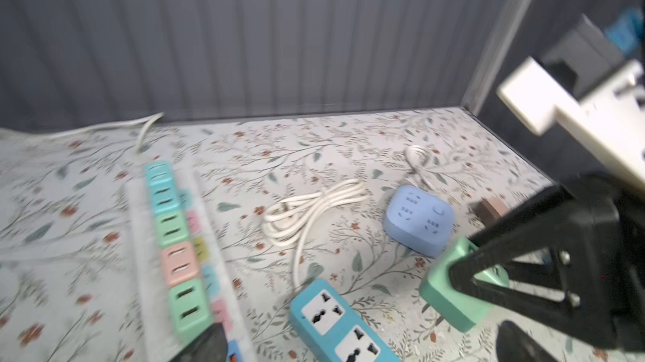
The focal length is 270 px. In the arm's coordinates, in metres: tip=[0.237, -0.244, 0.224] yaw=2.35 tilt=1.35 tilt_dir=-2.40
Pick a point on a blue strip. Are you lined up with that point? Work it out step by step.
Blue strip: pixel (351, 343)
Going straight down, the gripper lands: below the picture
Gap right in the picture ≈ 0.024 m
Gap up in the picture ≈ 0.073 m
Picture right, in the arm's axes = (cos(yaw), sin(yaw)) = (cos(2.35), sin(2.35)) = (-0.703, 0.711)
Picture up, in the arm's axes = (-sin(yaw), cos(yaw)) = (-0.711, -0.703)
Move = gap right * picture right + gap up * picture up = 0.024 * (-0.703, 0.711) + 0.073 * (-0.711, -0.703) = (-0.069, -0.034) m
Target = tip + move = (0.237, -0.244) + (-0.069, -0.034) = (0.168, -0.278) m
Distance to move = sqrt((-0.069)^2 + (-0.034)^2) = 0.077 m
Lined up (within 0.02 m)? 0.077 >= 0.02, so no
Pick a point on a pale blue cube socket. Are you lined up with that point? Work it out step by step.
Pale blue cube socket: pixel (419, 219)
Going straight down, the gripper lands: below the picture
Gap right in the picture ≈ 0.124 m
Gap up in the picture ≈ 0.240 m
Picture right, in the arm's axes = (cos(yaw), sin(yaw)) = (cos(2.35), sin(2.35)) = (-0.703, 0.711)
Picture up, in the arm's axes = (-sin(yaw), cos(yaw)) = (-0.711, -0.703)
Move = gap right * picture right + gap up * picture up = 0.124 * (-0.703, 0.711) + 0.240 * (-0.711, -0.703) = (-0.258, -0.081) m
Target = tip + move = (0.237, -0.244) + (-0.258, -0.081) = (-0.021, -0.325) m
Distance to move = sqrt((-0.258)^2 + (-0.081)^2) = 0.270 m
Lined up (within 0.02 m)? 0.270 >= 0.02, so no
